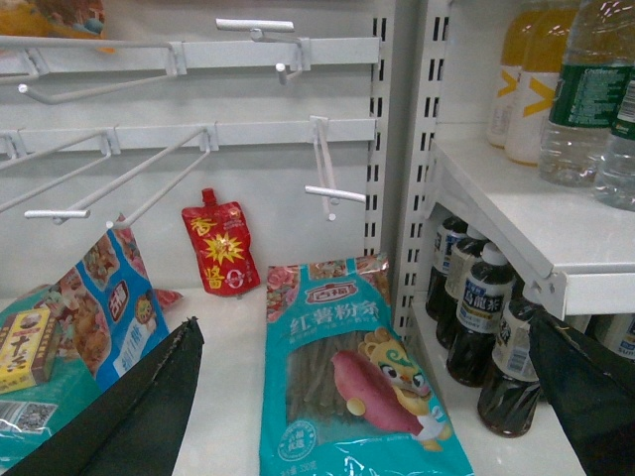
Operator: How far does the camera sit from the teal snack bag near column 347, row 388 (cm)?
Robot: about 43.1 cm
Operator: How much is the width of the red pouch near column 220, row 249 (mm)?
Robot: about 91 mm
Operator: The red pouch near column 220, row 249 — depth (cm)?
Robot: about 62.5 cm
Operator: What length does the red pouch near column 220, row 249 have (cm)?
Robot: about 17.6 cm
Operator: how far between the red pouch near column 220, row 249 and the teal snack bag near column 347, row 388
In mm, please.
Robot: about 309 mm
